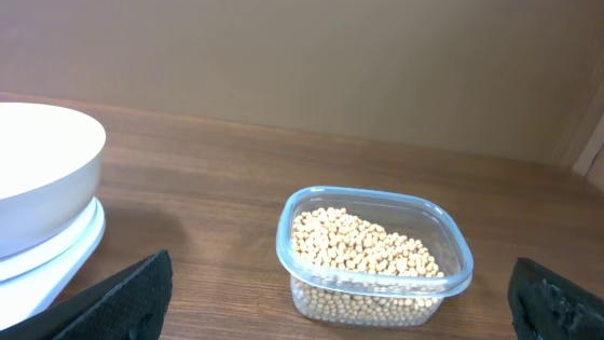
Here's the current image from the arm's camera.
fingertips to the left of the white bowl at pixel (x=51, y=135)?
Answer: No.
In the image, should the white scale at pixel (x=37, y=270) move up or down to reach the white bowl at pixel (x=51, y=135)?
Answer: Up.
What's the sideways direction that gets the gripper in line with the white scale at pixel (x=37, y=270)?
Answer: Left.
